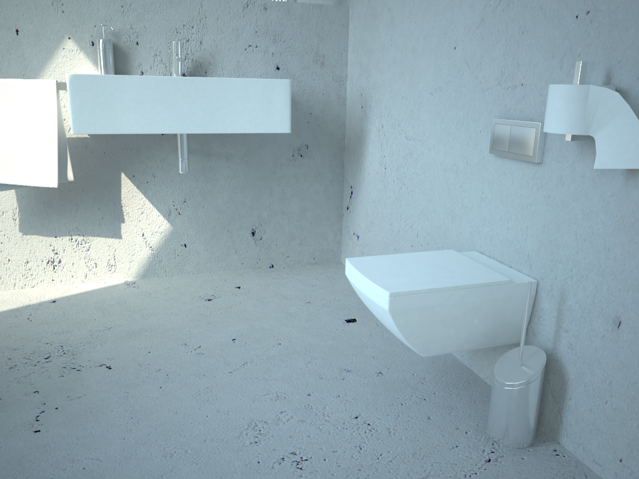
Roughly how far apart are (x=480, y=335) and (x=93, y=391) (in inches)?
43.6

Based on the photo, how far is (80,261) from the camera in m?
2.43

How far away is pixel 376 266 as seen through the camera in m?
1.50

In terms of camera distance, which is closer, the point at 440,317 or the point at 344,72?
the point at 440,317

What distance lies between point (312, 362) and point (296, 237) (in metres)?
1.02

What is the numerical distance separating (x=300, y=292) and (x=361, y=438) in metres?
1.05

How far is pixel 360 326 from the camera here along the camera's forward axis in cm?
209

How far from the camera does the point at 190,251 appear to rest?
2.58m

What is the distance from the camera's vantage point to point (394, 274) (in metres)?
1.45

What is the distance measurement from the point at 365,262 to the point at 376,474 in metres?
0.54

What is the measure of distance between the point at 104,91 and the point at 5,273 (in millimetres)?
976

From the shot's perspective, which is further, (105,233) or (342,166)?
(342,166)

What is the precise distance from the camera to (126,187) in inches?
95.1

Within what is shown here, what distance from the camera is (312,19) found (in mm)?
2486

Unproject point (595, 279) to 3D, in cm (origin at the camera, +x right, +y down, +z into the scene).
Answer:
(64, 9, 127)

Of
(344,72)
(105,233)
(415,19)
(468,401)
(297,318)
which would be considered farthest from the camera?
(344,72)

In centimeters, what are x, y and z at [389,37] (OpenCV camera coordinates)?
(28, -79, 217)

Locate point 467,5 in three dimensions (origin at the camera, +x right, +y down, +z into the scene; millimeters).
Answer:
(446, -706, 1672)

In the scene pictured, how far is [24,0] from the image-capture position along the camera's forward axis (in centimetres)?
212

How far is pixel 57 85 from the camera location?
2052mm

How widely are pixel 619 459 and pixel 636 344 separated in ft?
0.91

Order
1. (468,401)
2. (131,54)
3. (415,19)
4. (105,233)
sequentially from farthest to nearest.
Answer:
(105,233) > (131,54) > (415,19) > (468,401)

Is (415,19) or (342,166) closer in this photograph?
(415,19)
